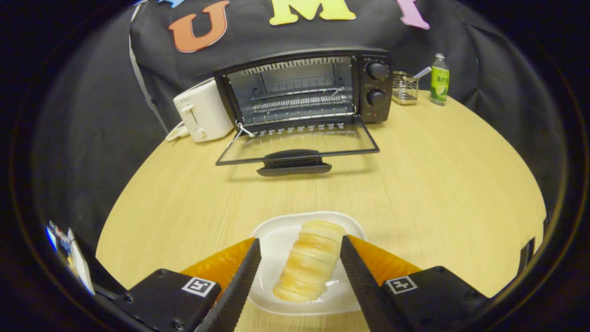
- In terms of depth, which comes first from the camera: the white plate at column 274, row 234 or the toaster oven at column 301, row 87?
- The white plate.
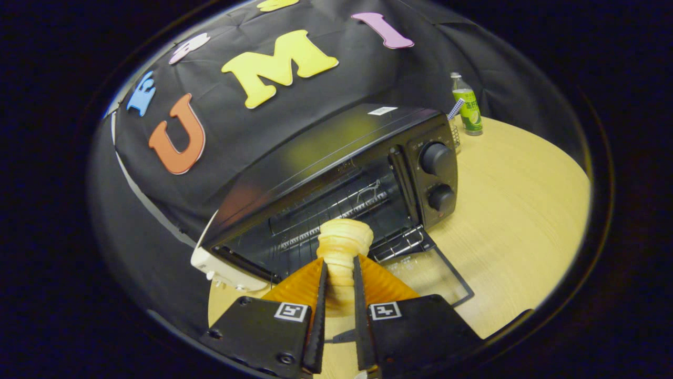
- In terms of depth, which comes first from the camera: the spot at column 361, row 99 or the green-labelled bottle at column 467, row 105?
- The green-labelled bottle at column 467, row 105.
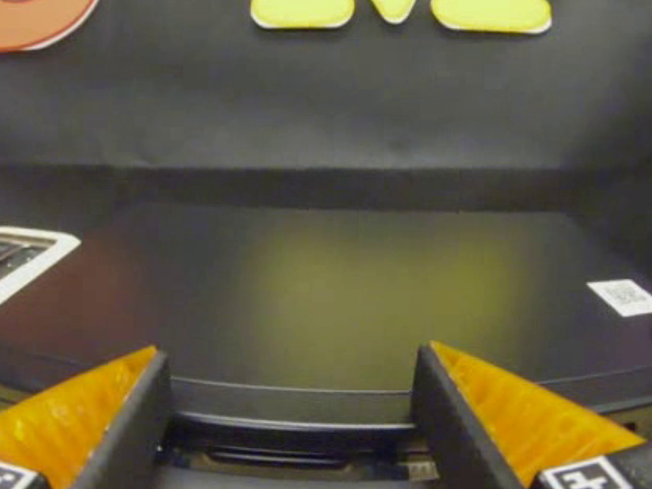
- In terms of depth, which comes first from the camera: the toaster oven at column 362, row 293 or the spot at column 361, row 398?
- The spot at column 361, row 398.
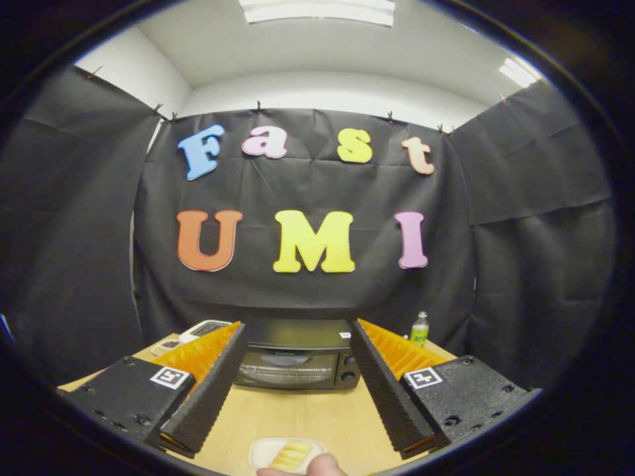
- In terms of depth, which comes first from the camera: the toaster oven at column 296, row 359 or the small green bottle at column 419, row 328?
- The toaster oven.
